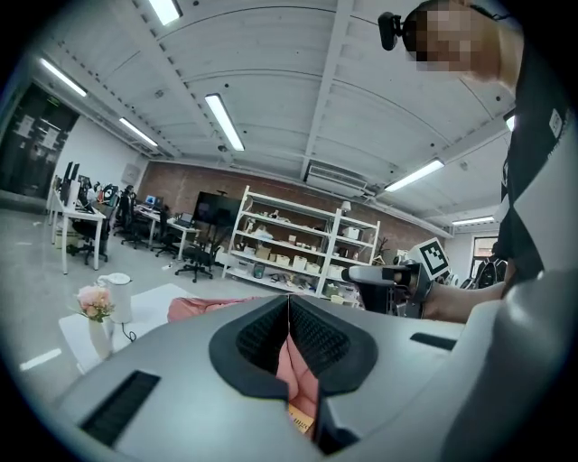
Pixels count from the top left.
What distance separates point 241,259 from the camera? Answer in m.
Answer: Maybe 3.24m.
Need depth of point 343,258 from the camera. Answer in m.
Answer: I'd estimate 3.11m.
What's the depth of point 369,155 in this frame? Answer in m.
Answer: Point 369,155 sits about 2.26m away.
Give an estimate of the distance between point 343,258 and point 241,259. Answer in m.
Answer: Just about 2.49m.
Guess how far point 192,313 is from the lens. Answer in m.
Answer: Somewhere near 0.36m.
